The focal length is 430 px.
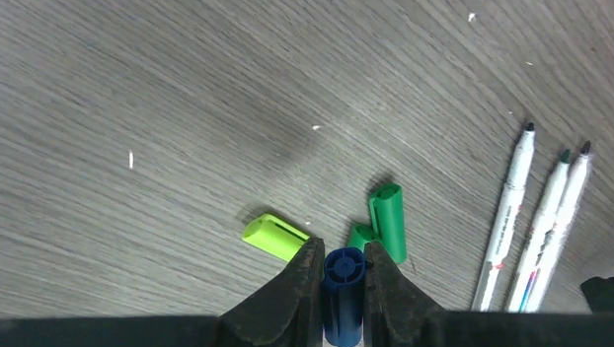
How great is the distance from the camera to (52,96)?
14.7 cm

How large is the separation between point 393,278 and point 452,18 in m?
0.109

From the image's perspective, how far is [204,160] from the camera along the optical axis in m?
0.168

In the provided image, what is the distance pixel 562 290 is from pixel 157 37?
266 mm

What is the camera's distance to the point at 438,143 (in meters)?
0.184

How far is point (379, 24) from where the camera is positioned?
15.6cm

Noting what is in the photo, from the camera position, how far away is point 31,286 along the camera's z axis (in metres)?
0.179

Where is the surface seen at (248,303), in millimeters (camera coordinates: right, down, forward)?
(-12, 27, 90)

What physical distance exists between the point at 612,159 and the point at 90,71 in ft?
0.789

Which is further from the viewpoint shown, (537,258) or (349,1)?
(537,258)

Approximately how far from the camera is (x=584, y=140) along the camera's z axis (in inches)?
7.87

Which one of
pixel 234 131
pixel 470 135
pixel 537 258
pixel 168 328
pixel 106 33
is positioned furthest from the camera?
pixel 537 258

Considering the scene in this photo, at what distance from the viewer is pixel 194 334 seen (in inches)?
1.40

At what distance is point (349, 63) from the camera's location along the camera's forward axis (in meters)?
0.160

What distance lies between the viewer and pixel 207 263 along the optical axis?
0.625 feet

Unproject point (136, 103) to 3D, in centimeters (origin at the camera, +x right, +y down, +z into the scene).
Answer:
(-5.8, -2.4, 15.3)

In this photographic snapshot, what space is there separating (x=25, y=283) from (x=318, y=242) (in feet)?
0.409

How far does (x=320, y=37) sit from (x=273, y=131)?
39 mm

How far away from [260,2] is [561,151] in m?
0.157

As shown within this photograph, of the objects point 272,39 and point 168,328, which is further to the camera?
point 272,39

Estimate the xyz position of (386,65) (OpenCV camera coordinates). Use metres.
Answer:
(0.031, -0.041, 0.163)

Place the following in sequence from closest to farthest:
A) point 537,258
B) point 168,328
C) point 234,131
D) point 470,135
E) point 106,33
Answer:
point 168,328 < point 106,33 < point 234,131 < point 470,135 < point 537,258

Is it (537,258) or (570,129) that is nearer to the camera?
(570,129)
